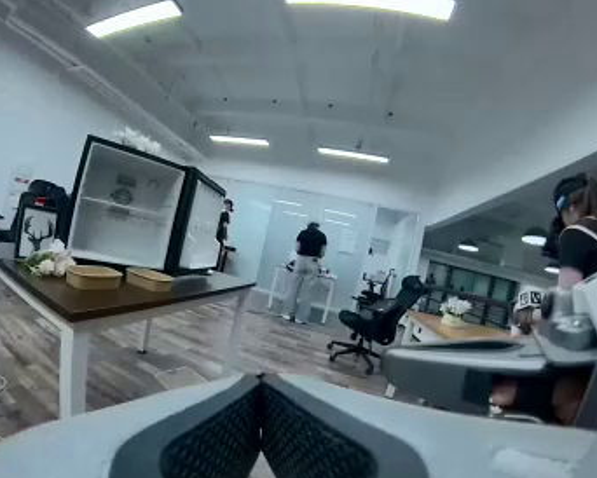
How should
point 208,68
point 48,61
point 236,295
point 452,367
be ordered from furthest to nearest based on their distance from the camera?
point 208,68, point 48,61, point 236,295, point 452,367

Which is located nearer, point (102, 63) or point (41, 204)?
point (41, 204)

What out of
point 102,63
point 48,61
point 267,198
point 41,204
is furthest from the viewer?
point 267,198

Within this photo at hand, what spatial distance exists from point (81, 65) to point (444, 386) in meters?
4.38

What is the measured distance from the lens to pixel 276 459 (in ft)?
0.27

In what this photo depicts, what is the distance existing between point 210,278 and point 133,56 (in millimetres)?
4327

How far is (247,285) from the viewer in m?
1.46

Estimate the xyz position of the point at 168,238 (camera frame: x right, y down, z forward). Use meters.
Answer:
(-0.527, -0.005, 0.993)

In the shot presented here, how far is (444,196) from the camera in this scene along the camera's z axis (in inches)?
182.92

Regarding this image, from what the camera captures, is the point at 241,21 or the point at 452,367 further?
the point at 241,21

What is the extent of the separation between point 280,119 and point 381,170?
2230 mm

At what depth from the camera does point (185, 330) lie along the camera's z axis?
2425 millimetres

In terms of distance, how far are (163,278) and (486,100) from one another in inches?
178.01

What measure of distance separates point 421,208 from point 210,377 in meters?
4.80

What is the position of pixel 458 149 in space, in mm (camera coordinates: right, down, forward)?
(2813, -1562, 4236)

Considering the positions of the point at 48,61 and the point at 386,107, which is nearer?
the point at 48,61

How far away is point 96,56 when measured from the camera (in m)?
2.70

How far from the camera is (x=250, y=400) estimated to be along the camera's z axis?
0.09 meters

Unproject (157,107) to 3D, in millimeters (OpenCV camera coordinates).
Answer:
(-2540, -2484, 4188)

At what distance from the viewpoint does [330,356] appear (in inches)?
100.94

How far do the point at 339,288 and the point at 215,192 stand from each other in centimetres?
403.5

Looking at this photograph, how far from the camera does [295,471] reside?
0.07m

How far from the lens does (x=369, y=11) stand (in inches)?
97.40
